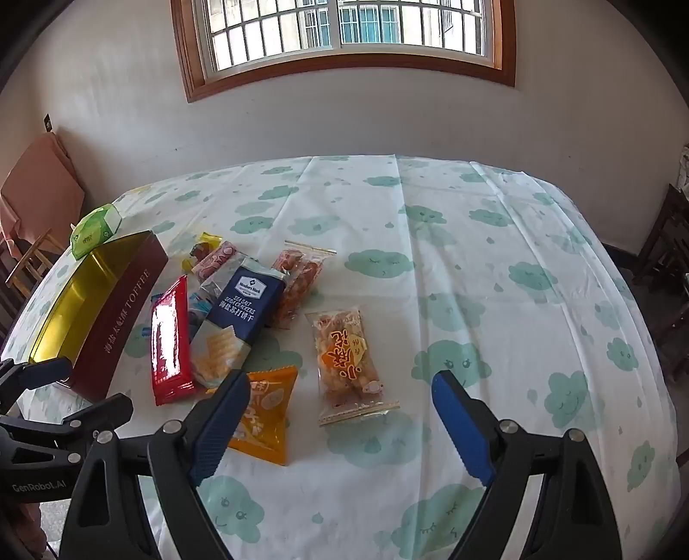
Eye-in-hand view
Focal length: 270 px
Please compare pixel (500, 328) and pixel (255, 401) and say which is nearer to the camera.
pixel (255, 401)

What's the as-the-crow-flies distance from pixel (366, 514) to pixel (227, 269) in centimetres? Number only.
25

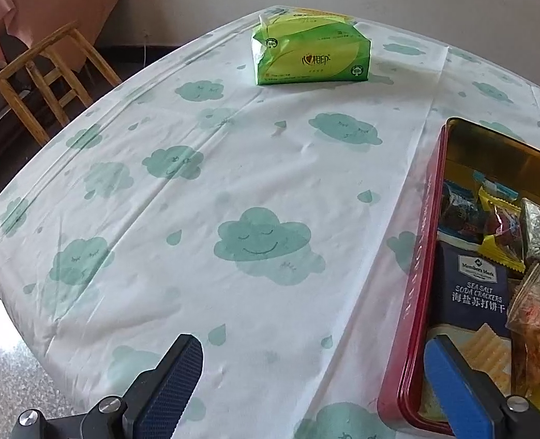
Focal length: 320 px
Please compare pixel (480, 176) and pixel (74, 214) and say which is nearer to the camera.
pixel (480, 176)

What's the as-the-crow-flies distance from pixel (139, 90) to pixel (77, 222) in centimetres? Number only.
22

